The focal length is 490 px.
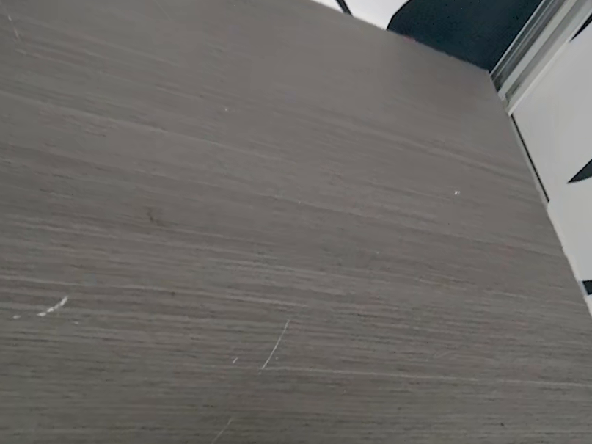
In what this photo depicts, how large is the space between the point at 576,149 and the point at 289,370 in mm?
372

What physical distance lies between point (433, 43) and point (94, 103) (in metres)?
0.358

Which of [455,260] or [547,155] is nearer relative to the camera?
[455,260]

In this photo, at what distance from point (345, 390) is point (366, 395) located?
11mm

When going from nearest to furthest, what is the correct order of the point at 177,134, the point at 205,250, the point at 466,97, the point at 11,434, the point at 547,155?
the point at 11,434
the point at 205,250
the point at 177,134
the point at 466,97
the point at 547,155

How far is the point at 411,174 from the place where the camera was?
0.337m

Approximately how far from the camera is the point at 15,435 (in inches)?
7.13

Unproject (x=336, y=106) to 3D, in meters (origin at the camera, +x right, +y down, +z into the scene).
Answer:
(0.031, -0.077, 0.352)

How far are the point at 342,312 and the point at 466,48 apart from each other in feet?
1.232

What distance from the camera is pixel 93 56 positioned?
0.296 metres

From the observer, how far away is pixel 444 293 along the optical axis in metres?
0.282

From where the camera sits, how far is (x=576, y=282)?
1.072 feet

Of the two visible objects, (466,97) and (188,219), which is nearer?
(188,219)

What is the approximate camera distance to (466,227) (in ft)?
1.061

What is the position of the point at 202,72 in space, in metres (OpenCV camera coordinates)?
(-0.055, -0.087, 0.321)

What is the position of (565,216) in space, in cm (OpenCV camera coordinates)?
(26.3, -0.4, 44.3)

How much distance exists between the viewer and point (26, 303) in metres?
0.206

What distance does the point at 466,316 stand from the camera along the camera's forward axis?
278 mm

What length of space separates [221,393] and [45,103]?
0.528ft

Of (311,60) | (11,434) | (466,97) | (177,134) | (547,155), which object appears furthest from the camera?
(547,155)

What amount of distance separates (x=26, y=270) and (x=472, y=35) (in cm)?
45.5

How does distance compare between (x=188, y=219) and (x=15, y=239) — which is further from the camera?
(x=188, y=219)

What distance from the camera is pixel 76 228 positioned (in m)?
0.231
